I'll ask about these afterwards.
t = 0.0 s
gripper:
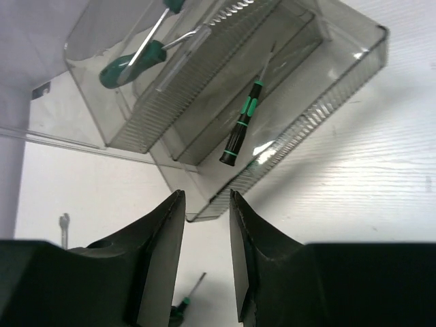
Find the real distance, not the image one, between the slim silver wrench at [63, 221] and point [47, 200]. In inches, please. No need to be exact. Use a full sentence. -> The distance from the slim silver wrench at [63, 221] to point [47, 200] is 4 inches.
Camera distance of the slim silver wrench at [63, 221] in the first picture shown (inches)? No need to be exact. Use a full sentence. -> The depth at the slim silver wrench at [63, 221] in the first picture shown is 23 inches.
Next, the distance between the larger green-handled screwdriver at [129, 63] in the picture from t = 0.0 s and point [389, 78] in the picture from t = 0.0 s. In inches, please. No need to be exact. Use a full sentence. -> The direct distance between the larger green-handled screwdriver at [129, 63] in the picture from t = 0.0 s and point [389, 78] in the picture from t = 0.0 s works out to 11 inches.
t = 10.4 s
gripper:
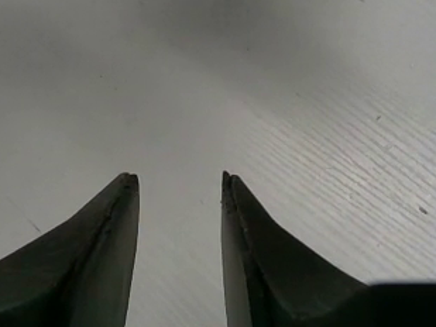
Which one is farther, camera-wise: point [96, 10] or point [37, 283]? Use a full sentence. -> Given point [96, 10] and point [37, 283], the farther one from the lens is point [96, 10].
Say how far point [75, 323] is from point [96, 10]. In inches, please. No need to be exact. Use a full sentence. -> Going straight from point [75, 323] to point [96, 10] covers 12 inches.
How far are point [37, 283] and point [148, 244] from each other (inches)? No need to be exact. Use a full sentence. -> The real-world distance between point [37, 283] and point [148, 244] is approximately 9 inches.
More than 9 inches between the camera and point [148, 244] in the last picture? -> Yes.
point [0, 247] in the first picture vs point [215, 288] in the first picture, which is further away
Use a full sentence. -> Ranking point [0, 247] in the first picture and point [215, 288] in the first picture by depth, the farther comes out as point [215, 288] in the first picture.
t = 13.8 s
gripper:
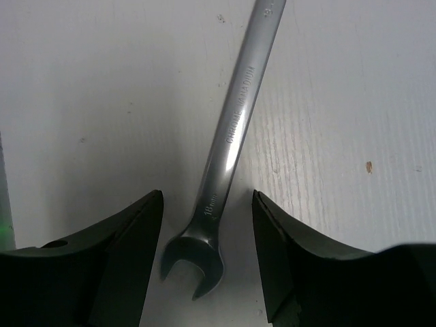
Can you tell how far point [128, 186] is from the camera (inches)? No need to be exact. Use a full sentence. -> The depth at point [128, 186] is 6 inches.
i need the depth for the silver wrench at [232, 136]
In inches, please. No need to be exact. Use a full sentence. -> Along the camera's viewing axis, the silver wrench at [232, 136] is 6 inches out.
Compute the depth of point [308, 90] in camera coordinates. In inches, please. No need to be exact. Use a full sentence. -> The estimated depth of point [308, 90] from the camera is 6 inches.
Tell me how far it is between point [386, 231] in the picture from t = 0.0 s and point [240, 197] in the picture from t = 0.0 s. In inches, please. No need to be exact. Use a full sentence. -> The direct distance between point [386, 231] in the picture from t = 0.0 s and point [240, 197] in the picture from t = 0.0 s works out to 8 inches.
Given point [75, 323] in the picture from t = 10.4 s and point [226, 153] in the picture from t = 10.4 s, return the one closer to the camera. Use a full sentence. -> Between point [75, 323] in the picture from t = 10.4 s and point [226, 153] in the picture from t = 10.4 s, the one that comes first in depth is point [75, 323] in the picture from t = 10.4 s.
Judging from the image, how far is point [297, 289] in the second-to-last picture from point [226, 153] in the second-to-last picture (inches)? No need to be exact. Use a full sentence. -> The distance of point [297, 289] in the second-to-last picture from point [226, 153] in the second-to-last picture is about 9 inches.
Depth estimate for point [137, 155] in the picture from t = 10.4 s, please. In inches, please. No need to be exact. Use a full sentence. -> Point [137, 155] in the picture from t = 10.4 s appears at a camera distance of 12 inches.
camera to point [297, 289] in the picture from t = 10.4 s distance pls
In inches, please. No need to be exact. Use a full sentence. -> In camera coordinates, point [297, 289] in the picture from t = 10.4 s has a depth of 3 inches.
